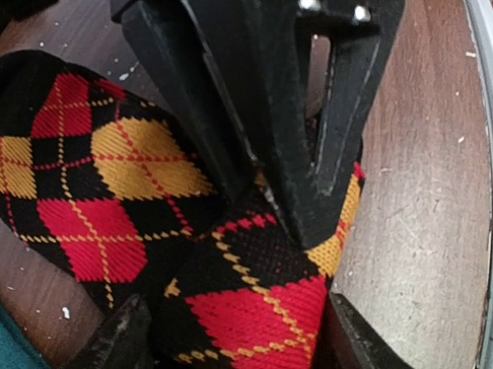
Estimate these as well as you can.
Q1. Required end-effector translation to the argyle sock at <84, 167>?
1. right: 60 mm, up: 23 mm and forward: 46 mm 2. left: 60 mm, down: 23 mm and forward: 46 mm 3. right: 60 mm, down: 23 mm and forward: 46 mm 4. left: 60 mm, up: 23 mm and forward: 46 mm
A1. 4. left: 60 mm, up: 23 mm and forward: 46 mm

